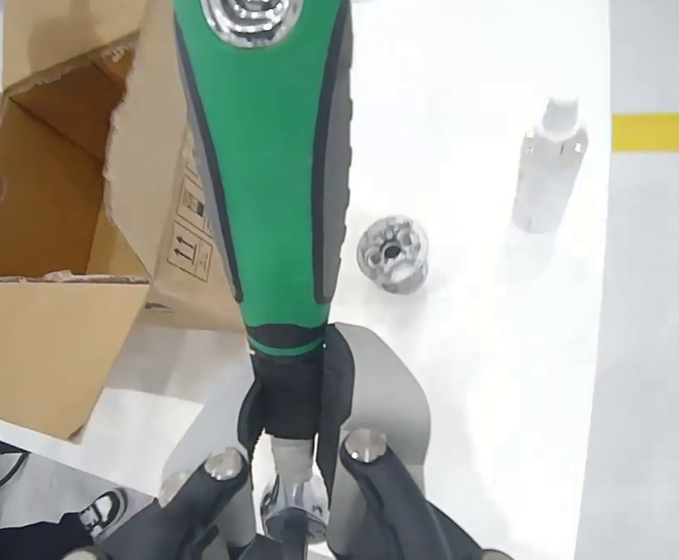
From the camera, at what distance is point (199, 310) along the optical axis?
357 mm

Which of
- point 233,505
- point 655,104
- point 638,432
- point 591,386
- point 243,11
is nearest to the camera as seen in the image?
point 243,11

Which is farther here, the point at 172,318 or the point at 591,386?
the point at 172,318

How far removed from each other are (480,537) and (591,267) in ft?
0.785

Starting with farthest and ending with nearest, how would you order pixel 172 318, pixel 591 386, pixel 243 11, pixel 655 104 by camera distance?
pixel 655 104 → pixel 172 318 → pixel 591 386 → pixel 243 11

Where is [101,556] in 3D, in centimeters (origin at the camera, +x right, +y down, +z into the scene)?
(-4.2, 4.9, 6.2)

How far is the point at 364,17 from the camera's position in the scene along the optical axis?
1.658 ft

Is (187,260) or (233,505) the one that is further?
(187,260)

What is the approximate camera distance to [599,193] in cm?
36.1

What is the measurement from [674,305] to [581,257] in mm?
655

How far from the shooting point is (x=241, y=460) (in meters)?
0.081

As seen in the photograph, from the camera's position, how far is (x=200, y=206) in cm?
33.9

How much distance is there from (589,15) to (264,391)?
1.598 ft

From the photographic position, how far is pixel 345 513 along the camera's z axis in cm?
8.0

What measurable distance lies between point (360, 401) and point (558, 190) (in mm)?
285

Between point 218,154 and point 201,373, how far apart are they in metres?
0.417

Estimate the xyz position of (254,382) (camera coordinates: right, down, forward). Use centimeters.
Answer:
(-2.3, 2.9, 10.6)

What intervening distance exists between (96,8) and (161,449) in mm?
459

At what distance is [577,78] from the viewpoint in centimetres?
39.8

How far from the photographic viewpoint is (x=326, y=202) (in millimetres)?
73

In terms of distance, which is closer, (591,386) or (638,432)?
(591,386)

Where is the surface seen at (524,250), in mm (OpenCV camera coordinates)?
(159, -22, 367)

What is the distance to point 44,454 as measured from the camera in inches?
18.88
